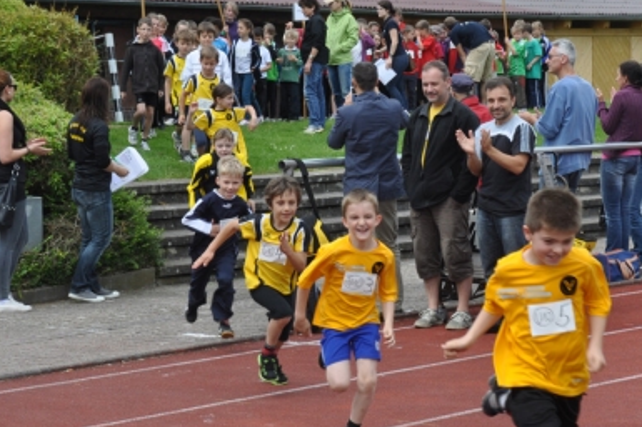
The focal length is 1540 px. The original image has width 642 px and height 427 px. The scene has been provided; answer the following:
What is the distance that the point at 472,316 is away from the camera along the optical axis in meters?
13.0

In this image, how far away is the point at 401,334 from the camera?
12451mm

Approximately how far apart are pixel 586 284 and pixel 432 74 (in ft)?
20.3

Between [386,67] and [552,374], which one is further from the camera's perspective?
[386,67]

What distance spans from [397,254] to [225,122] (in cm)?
276

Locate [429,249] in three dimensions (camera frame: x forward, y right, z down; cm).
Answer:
(1281, 90, 30)

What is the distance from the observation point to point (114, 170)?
14415 millimetres

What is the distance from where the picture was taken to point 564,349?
6.25 metres

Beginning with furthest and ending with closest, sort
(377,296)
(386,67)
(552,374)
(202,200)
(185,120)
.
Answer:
(386,67), (185,120), (202,200), (377,296), (552,374)

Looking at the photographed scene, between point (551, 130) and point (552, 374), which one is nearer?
point (552, 374)

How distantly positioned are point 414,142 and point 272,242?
268 cm

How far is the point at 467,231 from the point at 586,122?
2313 mm

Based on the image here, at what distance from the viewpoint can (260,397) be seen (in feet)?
33.1

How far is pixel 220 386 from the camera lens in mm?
10579

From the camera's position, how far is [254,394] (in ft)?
33.5

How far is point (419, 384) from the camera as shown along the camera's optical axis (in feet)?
33.8

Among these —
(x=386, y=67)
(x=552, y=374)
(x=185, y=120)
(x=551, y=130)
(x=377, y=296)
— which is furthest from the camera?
(x=386, y=67)

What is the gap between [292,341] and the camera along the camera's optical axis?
40.6ft

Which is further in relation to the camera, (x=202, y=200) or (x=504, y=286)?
(x=202, y=200)

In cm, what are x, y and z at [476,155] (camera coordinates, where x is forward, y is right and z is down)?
(1224, 123, -46)

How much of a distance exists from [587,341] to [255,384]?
455 cm

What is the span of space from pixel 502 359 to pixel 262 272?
14.3ft

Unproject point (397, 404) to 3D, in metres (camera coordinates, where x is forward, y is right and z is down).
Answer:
(9.64, 0.48, 1.20)
